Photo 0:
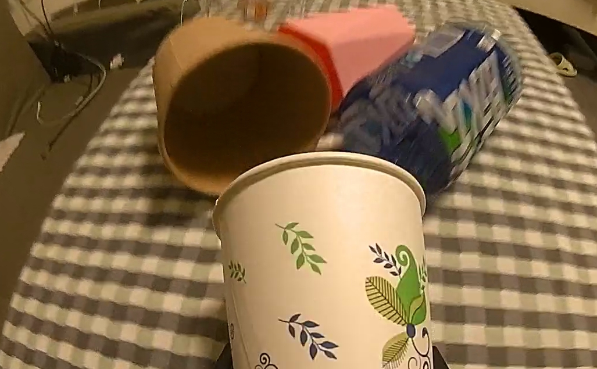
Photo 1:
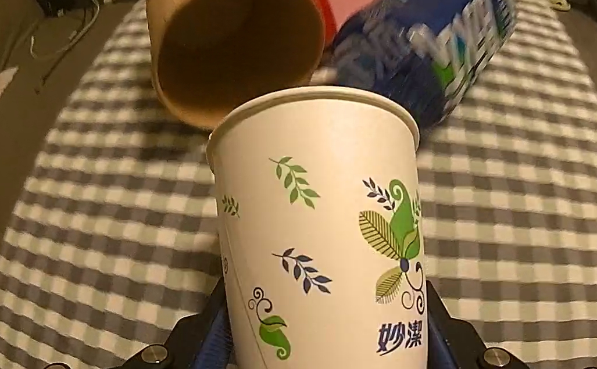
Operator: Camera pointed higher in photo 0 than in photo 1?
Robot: yes
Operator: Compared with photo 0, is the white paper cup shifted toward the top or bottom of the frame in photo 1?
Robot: top
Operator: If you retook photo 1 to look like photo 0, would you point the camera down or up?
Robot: up
